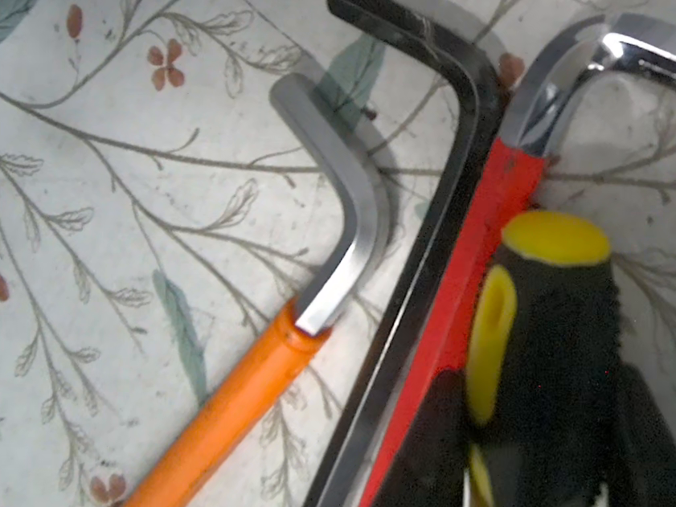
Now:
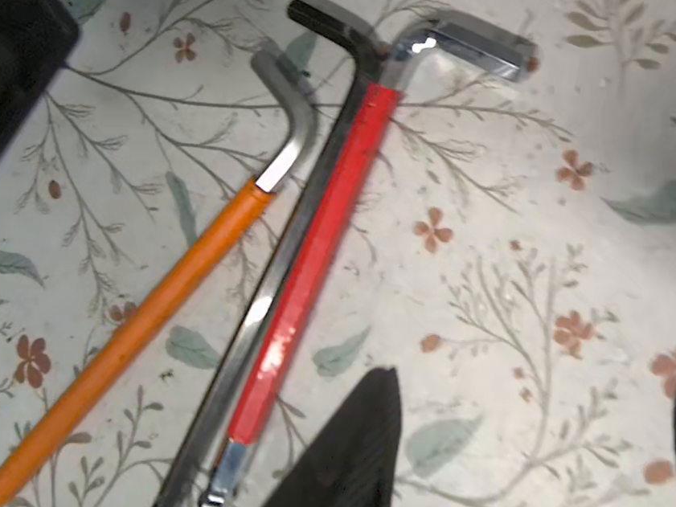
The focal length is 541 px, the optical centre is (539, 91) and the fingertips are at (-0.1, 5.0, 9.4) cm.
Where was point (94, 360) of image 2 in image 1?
out of view
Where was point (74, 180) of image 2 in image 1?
[25, 275]
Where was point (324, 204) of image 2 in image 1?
[418, 364]
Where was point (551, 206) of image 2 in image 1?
out of view
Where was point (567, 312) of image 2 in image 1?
out of view
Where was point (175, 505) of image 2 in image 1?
out of view
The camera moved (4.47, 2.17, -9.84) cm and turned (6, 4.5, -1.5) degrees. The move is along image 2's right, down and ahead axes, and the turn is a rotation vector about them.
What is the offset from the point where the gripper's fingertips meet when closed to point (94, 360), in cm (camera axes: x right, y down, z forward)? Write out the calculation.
Match in image 1: out of view, so can't triangulate
Estimated depth ~ 20.3 cm
Right of the camera ~ -16.7 cm
Down from the camera ~ 9.5 cm
From the fingertips = (right, down, depth) - fingertips = (-16.7, 9.5, 20.3) - (-0.1, 5.0, 9.4) = (-16.6, 4.5, 10.9) cm
Is that point where the fingertips would close? no
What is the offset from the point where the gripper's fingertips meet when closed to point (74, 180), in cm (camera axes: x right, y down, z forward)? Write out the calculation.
Match in image 1: (25, 275)
Lens distortion: small
With the camera's turn undone = (25, 275) rotated by (-6, -4.5, 1.5) degrees = (-95, 344)
Disparity in x = -95 - 74 = -169 px
Pixels from centre = -95 - 539 = -634 px
Depth = (focal length * move right - pixels from centre * move ahead) / disparity = (541 * 4.47 - (-634) * (-9.84)) / (-169) = (2418.27 - 6238.56) / (-169) = -3820.29 / (-169) = 22.6 cm
Right of the camera ~ -19.4 cm
Down from the camera ~ 3.5 cm
From the fingertips = (right, down, depth) - fingertips = (-19.4, 3.5, 22.6) - (-0.1, 5.0, 9.4) = (-19.3, -1.5, 13.2) cm
Is that point where the fingertips would close? no
